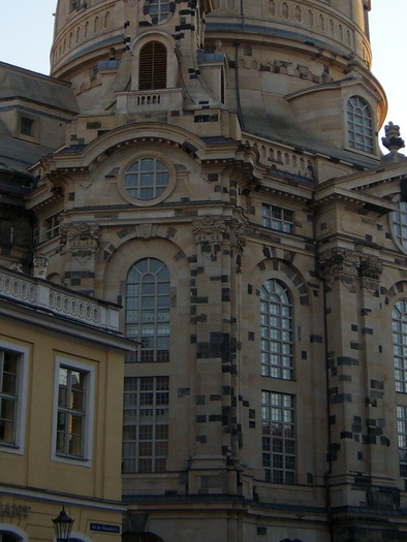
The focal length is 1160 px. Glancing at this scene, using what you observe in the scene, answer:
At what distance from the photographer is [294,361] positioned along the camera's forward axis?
1841 inches

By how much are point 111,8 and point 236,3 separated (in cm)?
663

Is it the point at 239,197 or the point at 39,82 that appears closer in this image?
the point at 239,197

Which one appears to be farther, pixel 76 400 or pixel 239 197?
pixel 239 197

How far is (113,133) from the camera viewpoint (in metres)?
45.0

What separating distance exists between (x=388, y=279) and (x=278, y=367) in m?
6.79

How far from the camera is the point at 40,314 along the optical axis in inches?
1040

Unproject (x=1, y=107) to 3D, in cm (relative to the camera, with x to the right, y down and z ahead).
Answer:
(-983, -792, 5586)

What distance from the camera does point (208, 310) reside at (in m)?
43.3

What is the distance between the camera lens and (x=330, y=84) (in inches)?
2133

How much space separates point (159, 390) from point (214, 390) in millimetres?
2298

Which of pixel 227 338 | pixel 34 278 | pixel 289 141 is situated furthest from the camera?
pixel 289 141

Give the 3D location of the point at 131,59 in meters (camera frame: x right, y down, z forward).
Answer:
(-3.04, -8.94, 48.45)

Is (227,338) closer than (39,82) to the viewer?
Yes

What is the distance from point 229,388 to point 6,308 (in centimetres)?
1779

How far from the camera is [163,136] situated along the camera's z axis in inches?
1765

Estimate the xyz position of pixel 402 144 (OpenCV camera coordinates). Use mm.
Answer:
(9228, -5880, 53440)

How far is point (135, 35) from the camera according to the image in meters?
48.8

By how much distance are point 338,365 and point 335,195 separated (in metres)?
6.99

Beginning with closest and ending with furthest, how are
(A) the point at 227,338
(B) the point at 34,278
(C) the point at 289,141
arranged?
(B) the point at 34,278 < (A) the point at 227,338 < (C) the point at 289,141

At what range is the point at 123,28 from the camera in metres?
55.0

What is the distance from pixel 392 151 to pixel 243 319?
1297cm

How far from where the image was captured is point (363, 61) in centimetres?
6189
